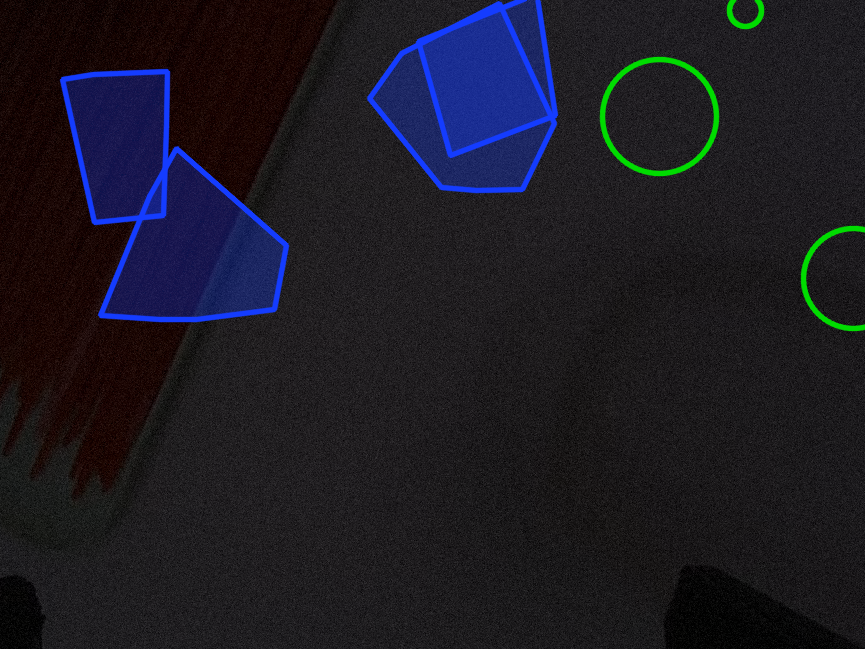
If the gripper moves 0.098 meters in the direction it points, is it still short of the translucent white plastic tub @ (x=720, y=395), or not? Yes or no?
Yes.
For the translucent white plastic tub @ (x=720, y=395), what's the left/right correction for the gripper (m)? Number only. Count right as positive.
0.151
